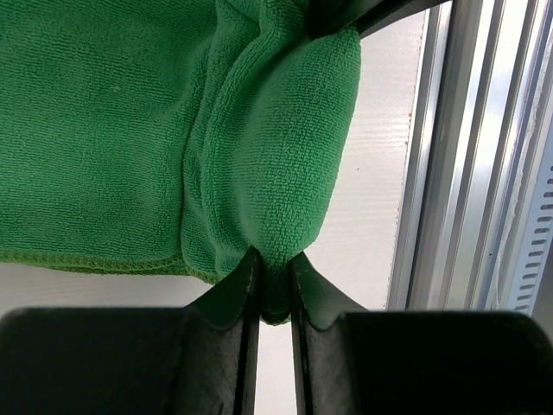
- Where along the depth axis is the green towel near x=276, y=165, counting from the camera in inches?
- That's 4.9 inches.
- How far from point x=96, y=224 is the green towel near x=276, y=165 in inches?
- Close to 3.9 inches.
- What's the distance between point x=126, y=303 and point x=321, y=164 in inches?
- approx 5.5 inches
- Nearer to camera: point x=266, y=329, or point x=96, y=224?
- Looks like point x=96, y=224.
- In this picture, how far from the camera is point x=126, y=303 in inches?
- Maybe 7.5 inches.
- For this image, is the camera closer to point x=352, y=294 or not, when compared with point x=138, y=300? Reply YES or NO.
- NO.
